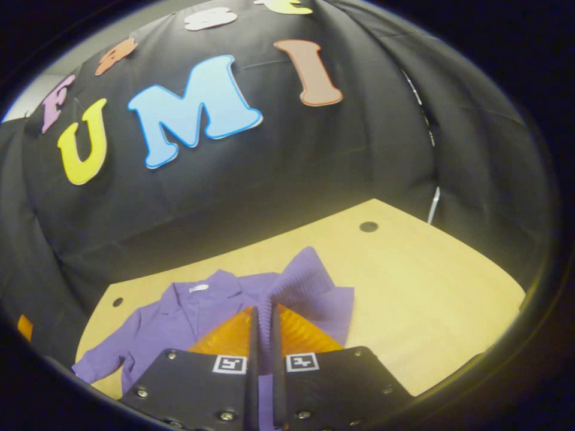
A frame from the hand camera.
The depth of the point at (116, 231) is 45 centimeters.
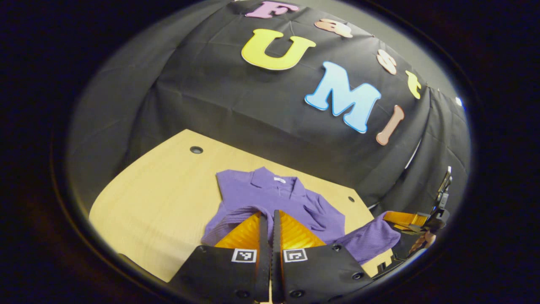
The depth of the point at (244, 254) is 6 centimeters.
